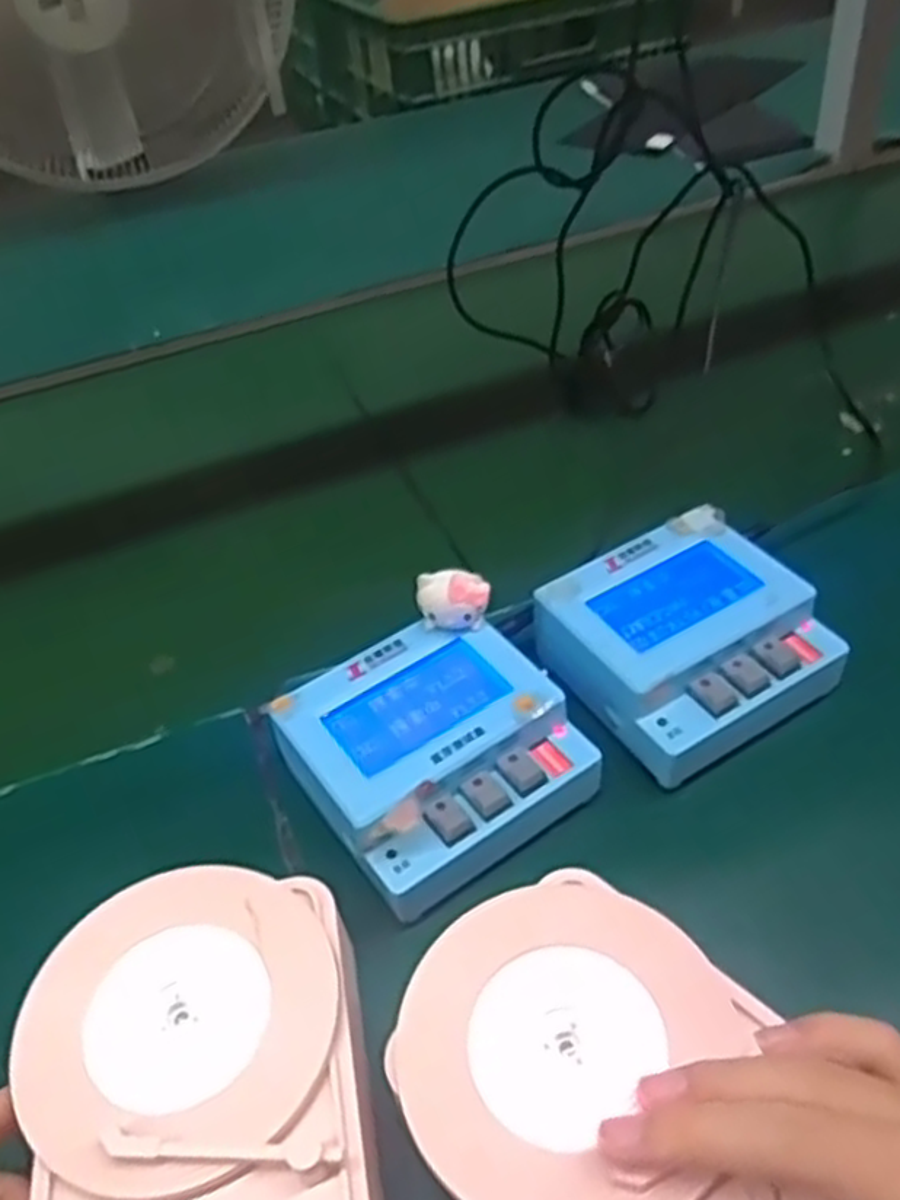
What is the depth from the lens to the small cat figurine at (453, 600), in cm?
40.8
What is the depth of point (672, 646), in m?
0.404
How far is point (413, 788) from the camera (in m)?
0.371
